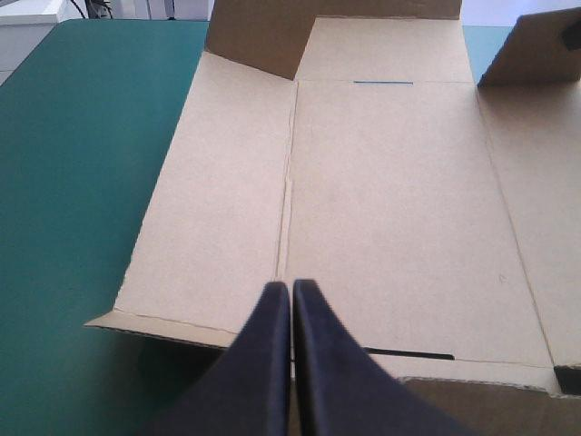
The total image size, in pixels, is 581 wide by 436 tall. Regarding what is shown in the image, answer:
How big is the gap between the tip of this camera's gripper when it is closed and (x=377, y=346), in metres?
0.161

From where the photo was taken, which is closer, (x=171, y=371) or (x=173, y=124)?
(x=171, y=371)

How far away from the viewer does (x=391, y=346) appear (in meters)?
0.262

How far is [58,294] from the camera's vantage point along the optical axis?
31.8 centimetres

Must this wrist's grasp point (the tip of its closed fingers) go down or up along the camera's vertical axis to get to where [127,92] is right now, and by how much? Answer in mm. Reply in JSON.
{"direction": "up", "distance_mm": 156}

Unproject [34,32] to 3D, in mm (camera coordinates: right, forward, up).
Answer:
(-546, 983, 355)

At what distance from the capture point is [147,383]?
0.271 meters

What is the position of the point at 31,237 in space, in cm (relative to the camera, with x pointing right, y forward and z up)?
(-20.2, 35.8, -3.3)

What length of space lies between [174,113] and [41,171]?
14.9 centimetres

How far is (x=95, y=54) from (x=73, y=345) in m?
0.454

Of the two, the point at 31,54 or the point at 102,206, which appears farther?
the point at 31,54

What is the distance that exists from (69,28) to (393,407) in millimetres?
759

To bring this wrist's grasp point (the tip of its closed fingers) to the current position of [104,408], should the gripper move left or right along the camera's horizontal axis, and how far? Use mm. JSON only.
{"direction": "left", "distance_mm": 106}

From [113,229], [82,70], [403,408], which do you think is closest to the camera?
[403,408]

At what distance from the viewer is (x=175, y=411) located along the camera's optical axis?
0.065 m

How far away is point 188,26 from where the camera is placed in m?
0.702

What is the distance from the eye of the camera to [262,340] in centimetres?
8.6

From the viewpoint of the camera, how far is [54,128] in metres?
0.477

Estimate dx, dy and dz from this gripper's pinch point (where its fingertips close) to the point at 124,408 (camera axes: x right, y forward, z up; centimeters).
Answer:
(-9.4, 14.0, -9.0)

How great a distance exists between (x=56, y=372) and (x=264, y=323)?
24.1 cm

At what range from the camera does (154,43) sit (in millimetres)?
651

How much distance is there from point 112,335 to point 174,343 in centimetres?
4.2

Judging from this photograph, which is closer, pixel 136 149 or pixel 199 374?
pixel 199 374

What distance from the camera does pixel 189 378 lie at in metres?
0.274

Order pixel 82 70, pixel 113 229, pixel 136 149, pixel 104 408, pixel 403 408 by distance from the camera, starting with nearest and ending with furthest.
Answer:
pixel 403 408 < pixel 104 408 < pixel 113 229 < pixel 136 149 < pixel 82 70

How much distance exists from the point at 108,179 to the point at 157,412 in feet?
0.748

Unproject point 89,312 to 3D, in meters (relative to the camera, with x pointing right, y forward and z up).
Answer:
(-0.134, 0.307, -0.080)
